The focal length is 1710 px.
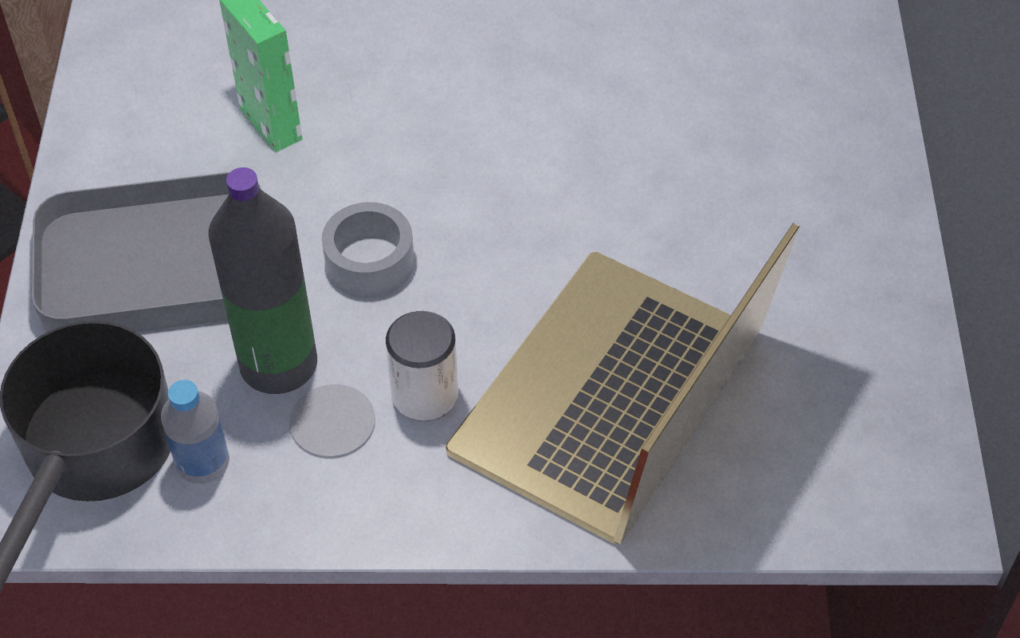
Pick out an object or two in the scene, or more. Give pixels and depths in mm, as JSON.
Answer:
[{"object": "coaster", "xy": [332, 421], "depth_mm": 1870}]

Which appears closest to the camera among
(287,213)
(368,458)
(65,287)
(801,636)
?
(287,213)

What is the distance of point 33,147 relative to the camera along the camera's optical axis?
11.079 feet

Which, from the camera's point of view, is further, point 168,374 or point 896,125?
point 896,125

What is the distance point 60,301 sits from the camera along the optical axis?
1.97 metres

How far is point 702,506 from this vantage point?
181.0 cm

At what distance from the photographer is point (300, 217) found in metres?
2.05

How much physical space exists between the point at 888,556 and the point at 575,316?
0.44 meters

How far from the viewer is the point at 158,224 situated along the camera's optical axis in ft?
6.68

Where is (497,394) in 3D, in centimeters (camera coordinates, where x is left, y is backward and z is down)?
(1.4, -188.0, 8.3)

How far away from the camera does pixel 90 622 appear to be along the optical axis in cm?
276.7

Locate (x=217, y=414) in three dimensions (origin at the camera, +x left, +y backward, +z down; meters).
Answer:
(0.303, -1.773, 0.098)

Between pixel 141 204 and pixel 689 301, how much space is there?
665mm

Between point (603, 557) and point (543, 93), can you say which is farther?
point (543, 93)

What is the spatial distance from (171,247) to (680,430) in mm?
663

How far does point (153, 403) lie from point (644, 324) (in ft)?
1.81

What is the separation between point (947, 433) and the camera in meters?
1.86

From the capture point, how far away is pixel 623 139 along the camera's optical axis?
2.12 m
